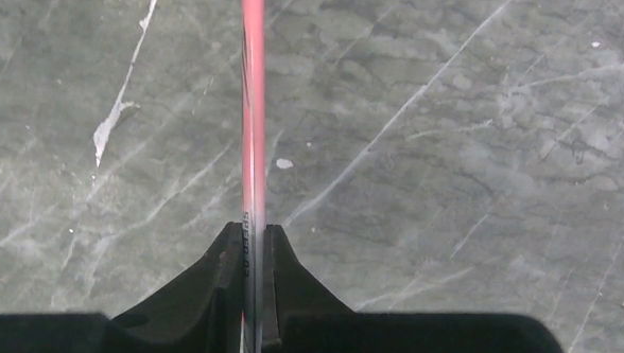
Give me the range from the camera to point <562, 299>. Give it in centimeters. Maybe 27.8 centimeters.
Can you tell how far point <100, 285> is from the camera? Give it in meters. The camera is 0.225 meters from point <100, 285>.
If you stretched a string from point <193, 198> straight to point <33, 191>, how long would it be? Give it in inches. I'd say 3.0 inches.
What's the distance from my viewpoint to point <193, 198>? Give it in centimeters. Estimated at 22.5 centimeters.
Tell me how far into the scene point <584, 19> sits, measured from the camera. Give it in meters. The depth is 0.245 meters.
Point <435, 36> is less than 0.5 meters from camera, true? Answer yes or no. yes
